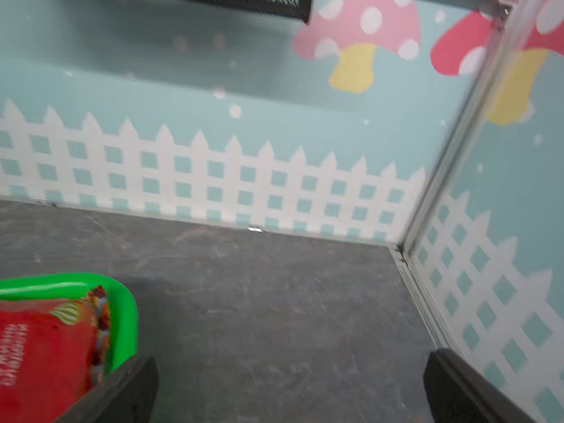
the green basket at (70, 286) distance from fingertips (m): 0.304
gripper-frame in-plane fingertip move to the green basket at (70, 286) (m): left 0.228, down 0.109
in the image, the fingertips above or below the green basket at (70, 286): below
